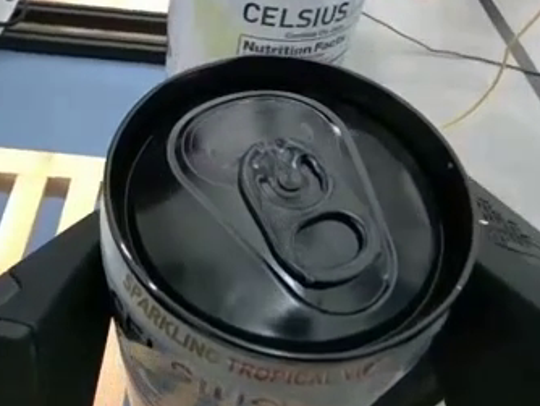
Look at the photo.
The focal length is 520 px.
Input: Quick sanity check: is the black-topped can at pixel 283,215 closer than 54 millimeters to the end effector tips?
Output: Yes.
